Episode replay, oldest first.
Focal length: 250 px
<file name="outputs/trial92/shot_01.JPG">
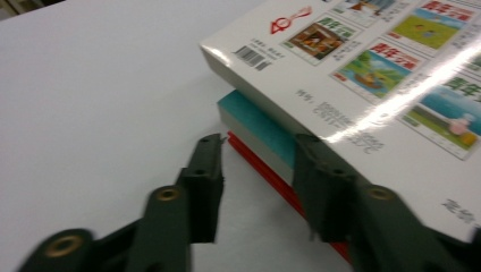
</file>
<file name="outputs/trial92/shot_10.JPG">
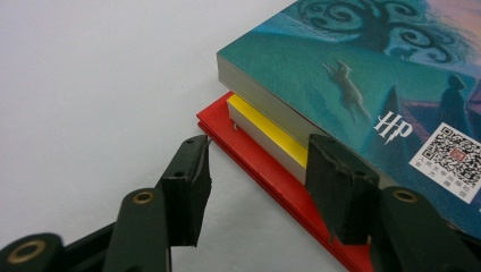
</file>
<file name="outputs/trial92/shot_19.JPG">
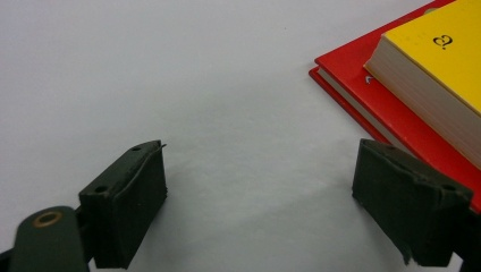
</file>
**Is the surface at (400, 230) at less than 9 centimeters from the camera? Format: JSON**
{"value": true}

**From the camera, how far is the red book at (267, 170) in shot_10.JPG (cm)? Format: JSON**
{"value_cm": 12.9}

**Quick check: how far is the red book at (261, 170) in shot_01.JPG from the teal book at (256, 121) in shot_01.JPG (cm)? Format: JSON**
{"value_cm": 5.1}

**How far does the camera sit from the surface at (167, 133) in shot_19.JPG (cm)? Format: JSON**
{"value_cm": 11.6}

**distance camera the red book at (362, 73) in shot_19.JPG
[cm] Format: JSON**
{"value_cm": 11.8}

